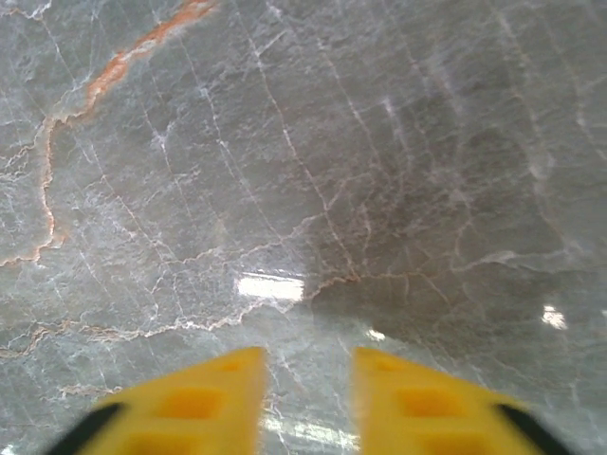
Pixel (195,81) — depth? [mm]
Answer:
Approximately 103 mm.
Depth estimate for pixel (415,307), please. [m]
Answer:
Approximately 0.098 m.
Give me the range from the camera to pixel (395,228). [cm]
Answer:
Approximately 9.5 cm.
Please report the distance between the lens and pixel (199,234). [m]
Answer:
Approximately 0.116 m.
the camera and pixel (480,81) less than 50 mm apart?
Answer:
Nope.
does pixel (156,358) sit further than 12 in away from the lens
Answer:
Nope.
